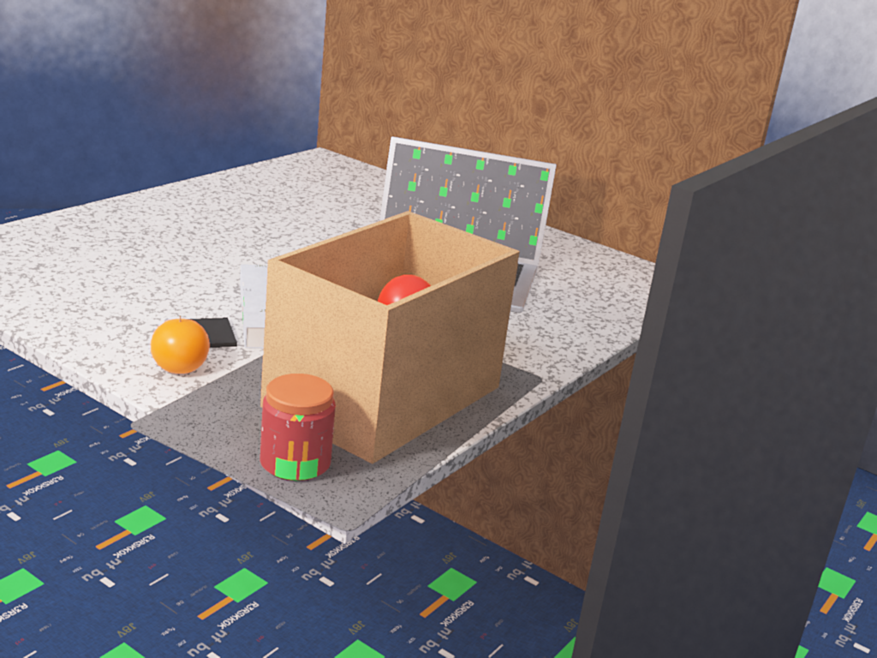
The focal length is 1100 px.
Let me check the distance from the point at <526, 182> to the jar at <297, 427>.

0.89 m.

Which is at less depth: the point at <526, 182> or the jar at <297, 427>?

The jar at <297, 427>.

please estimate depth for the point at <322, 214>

2.24 m.

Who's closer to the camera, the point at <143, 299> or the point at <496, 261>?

The point at <496, 261>.

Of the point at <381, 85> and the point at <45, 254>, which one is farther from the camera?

The point at <381, 85>.

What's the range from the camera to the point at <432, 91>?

2.41 m.

